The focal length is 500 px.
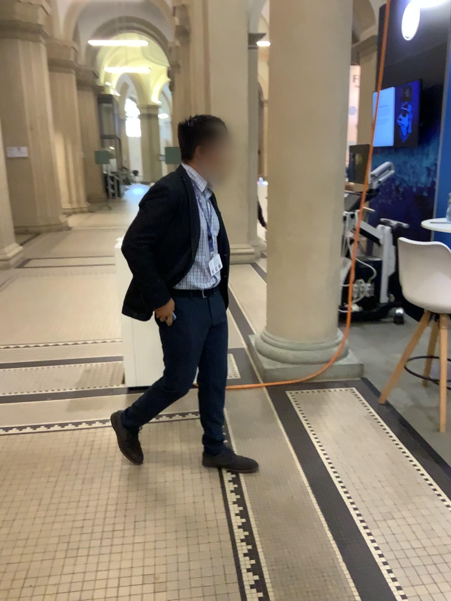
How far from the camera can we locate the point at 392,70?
15.4 feet

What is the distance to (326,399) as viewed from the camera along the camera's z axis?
3287mm

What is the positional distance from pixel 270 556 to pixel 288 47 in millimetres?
2789

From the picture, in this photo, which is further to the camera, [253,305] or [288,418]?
[253,305]

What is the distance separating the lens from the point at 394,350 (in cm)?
404

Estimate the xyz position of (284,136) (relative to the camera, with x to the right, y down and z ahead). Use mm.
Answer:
(373, -1050, 3244)

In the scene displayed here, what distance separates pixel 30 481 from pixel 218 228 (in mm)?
1563

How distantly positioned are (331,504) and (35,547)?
1278 millimetres

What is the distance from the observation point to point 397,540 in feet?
6.74

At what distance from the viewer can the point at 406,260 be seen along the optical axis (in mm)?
2893

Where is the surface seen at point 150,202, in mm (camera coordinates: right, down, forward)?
(-315, -401, 2080)

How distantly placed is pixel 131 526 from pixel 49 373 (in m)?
1.87

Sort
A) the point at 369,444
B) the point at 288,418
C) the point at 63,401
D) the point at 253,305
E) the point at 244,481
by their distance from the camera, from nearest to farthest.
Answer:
the point at 244,481, the point at 369,444, the point at 288,418, the point at 63,401, the point at 253,305

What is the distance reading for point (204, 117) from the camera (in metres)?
2.12

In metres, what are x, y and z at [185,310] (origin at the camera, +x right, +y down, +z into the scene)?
(-0.19, 0.05, 2.29)

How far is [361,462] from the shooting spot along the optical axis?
2.57 metres

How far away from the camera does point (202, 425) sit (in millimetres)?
2555

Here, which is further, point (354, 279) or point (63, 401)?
point (354, 279)

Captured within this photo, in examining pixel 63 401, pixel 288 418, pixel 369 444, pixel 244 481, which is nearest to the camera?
pixel 244 481

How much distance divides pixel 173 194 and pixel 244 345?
204cm

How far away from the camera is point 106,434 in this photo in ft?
9.50

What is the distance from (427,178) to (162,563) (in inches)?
153

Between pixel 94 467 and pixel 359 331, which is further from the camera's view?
pixel 359 331
